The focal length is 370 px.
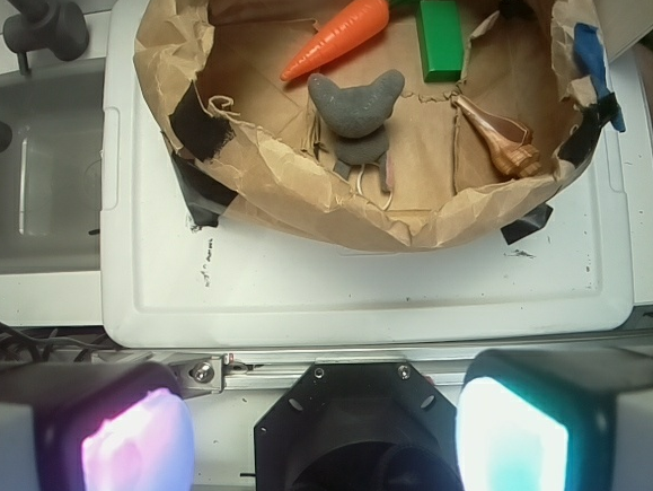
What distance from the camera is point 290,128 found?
0.936 feet

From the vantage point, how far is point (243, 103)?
0.289 meters

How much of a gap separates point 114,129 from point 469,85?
281 millimetres

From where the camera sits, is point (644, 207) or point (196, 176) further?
point (644, 207)

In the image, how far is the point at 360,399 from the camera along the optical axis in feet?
0.832

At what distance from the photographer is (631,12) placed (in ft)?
0.838

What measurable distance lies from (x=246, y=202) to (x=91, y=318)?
18.6cm

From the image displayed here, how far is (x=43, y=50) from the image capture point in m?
0.310

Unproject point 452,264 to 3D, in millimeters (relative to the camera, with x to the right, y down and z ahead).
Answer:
(95, 14, 282)

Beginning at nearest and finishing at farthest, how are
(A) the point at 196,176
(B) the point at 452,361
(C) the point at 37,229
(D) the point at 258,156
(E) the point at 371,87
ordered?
1. (D) the point at 258,156
2. (A) the point at 196,176
3. (E) the point at 371,87
4. (B) the point at 452,361
5. (C) the point at 37,229

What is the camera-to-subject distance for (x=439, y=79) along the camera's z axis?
28.8cm

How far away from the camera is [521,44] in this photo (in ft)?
0.931

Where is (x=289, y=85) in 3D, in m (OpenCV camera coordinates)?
(-0.029, -0.125, 0.290)

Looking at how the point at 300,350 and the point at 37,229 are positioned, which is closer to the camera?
the point at 300,350

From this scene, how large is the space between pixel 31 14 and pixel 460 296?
41.0 centimetres

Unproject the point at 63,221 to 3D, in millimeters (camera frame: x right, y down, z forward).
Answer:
(-261, -24, 349)

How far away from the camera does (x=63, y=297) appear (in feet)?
0.932

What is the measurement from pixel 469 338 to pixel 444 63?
206 mm

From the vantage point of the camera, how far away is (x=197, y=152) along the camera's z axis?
173 mm

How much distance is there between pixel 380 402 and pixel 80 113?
37.9 centimetres

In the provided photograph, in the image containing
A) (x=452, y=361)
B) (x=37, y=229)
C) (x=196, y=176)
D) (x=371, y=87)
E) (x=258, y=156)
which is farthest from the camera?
(x=37, y=229)

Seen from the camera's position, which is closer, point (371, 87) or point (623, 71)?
point (371, 87)

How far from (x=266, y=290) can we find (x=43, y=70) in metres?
0.297
